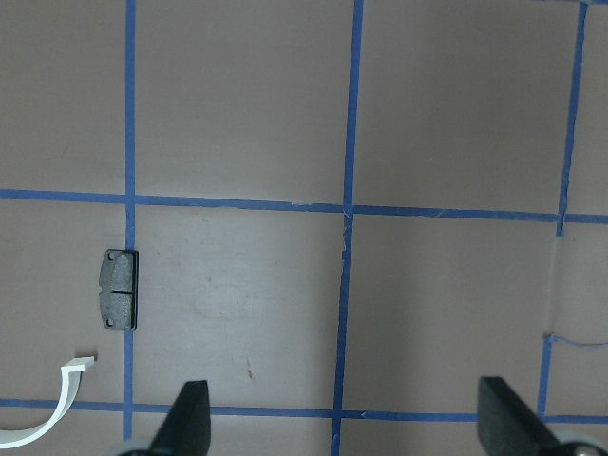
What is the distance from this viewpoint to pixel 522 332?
0.529 meters

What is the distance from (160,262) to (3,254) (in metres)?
0.173

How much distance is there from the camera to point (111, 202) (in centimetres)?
48.7

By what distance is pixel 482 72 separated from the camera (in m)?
0.475

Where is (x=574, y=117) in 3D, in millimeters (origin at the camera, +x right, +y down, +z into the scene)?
(288, -122, 486)

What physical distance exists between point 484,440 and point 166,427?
0.092m

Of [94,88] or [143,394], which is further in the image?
[143,394]

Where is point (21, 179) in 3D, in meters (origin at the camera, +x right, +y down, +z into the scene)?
(-0.314, -0.053, 0.479)

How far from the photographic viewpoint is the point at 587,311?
52.7 centimetres

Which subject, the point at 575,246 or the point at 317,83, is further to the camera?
the point at 575,246

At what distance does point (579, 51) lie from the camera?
1.556ft

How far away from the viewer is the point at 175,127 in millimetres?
476

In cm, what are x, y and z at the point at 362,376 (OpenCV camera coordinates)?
(6.0, 17.7, 52.9)

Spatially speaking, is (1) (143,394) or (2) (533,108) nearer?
(2) (533,108)

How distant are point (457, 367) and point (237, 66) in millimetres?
425

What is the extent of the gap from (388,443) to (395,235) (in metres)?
0.259

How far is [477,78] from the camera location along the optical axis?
0.476m

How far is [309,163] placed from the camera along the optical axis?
1.596 feet

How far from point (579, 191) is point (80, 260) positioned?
0.567m

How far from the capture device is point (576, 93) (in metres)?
0.482

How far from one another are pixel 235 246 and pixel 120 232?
0.127 metres
